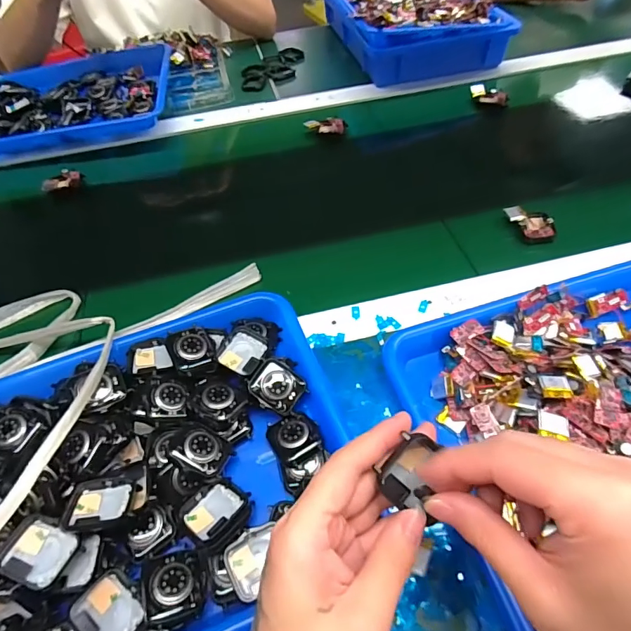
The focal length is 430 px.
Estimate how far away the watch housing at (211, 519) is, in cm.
30.7
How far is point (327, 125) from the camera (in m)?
0.636
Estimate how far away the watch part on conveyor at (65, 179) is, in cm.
59.4
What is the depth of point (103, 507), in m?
0.295
